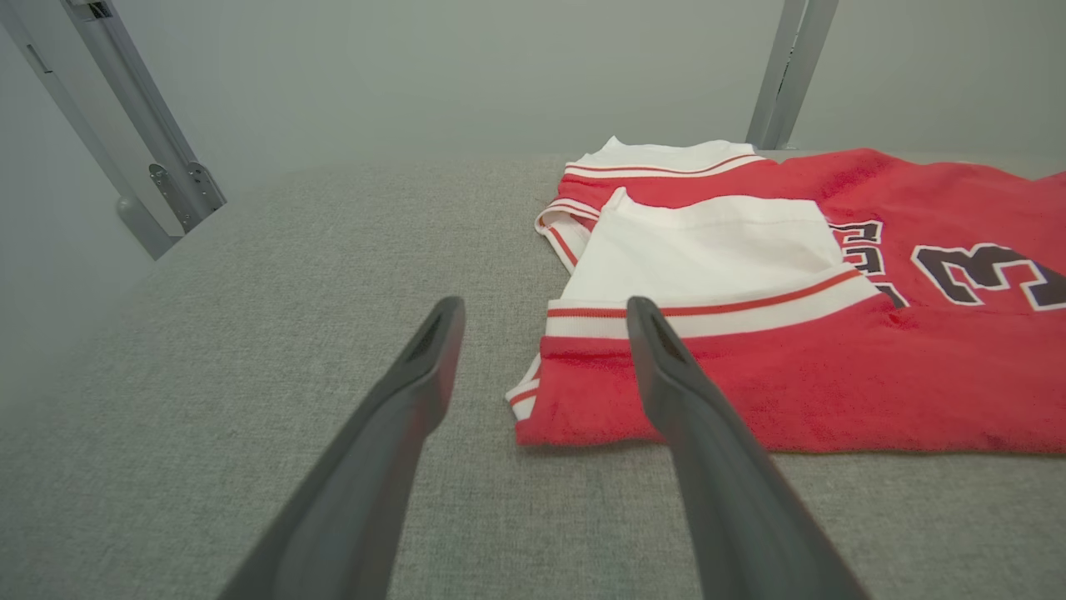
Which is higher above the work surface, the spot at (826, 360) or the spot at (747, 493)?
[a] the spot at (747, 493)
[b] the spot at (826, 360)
[a]
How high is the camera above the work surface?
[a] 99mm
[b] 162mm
[b]
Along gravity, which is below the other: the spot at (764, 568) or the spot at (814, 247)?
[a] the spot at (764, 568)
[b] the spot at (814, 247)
[b]
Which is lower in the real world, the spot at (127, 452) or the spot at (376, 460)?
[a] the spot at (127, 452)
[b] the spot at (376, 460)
[a]
